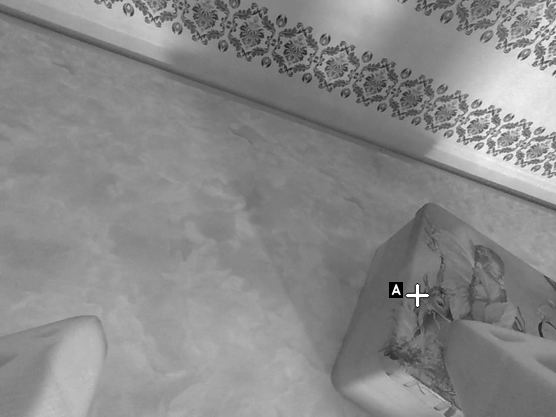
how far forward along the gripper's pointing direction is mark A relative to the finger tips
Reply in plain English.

Roughly 0.130 m.

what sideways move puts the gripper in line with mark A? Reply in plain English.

Should be 0.105 m to the right.

